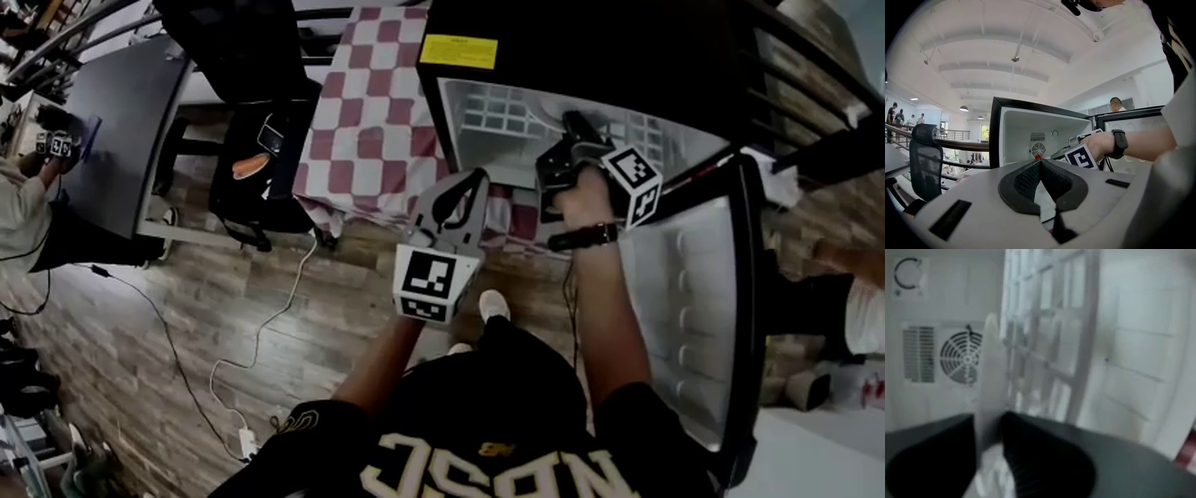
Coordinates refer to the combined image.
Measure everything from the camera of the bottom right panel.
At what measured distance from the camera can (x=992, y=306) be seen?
8.16 inches

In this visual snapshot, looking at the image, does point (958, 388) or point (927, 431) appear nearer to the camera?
point (927, 431)

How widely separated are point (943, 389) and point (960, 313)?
124 millimetres

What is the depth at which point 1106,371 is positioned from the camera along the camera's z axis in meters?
0.319

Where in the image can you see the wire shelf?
(1054, 303)

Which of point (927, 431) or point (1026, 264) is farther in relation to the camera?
point (1026, 264)

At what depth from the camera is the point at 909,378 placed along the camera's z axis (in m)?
0.187

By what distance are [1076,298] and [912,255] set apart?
0.277m

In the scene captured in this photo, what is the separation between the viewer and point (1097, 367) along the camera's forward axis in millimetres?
337

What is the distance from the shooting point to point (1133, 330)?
257 millimetres

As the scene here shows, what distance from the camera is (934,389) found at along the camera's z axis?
0.212 m

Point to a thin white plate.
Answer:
[986, 378]

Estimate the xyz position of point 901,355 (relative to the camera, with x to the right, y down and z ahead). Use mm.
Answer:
(-195, -17, 170)

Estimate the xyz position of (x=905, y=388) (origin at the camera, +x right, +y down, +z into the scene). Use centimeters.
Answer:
(-20.1, 3.5, 19.0)

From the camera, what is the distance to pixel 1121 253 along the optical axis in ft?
0.684

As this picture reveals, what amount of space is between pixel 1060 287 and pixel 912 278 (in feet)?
0.653

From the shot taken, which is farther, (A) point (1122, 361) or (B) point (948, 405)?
(A) point (1122, 361)

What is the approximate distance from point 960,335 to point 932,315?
50 mm

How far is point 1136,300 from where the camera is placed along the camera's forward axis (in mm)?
241
